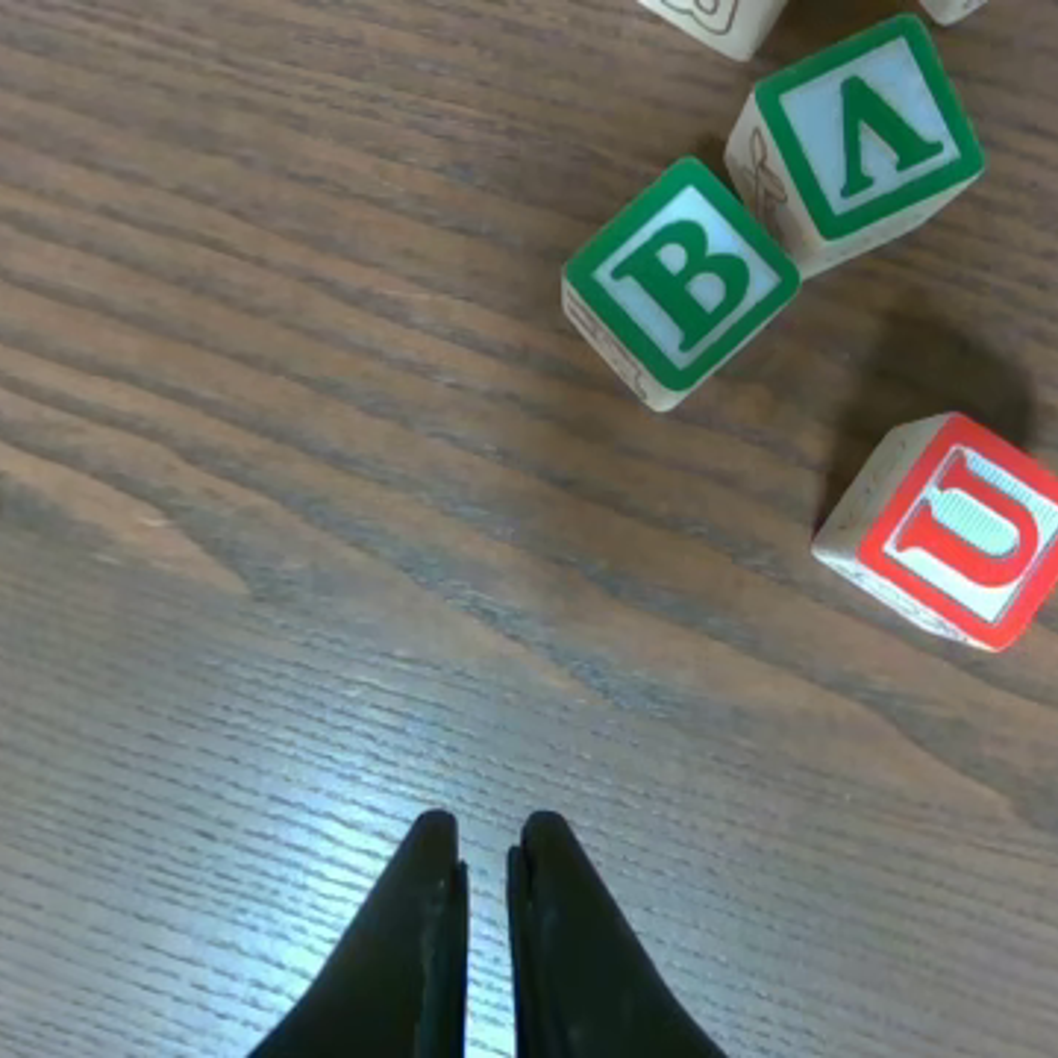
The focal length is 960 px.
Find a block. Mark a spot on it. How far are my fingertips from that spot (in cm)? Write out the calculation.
Where the fingertips would meet: pixel (470, 868), depth ≈ 9.5 cm
Block: pixel (680, 280), depth ≈ 16.2 cm
Forward = object depth - fingertip depth = 16.2 - 9.5 = 6.7 cm
Right of the fingertips ≈ 3.5 cm
Down from the fingertips ≈ -7.6 cm
Straight-line distance = √(forward² + right² + down²) = √(6.7² + 3.5² + (-7.6)²) = 10.7 cm
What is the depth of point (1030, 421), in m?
0.186
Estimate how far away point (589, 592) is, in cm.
19.4
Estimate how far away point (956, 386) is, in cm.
18.7
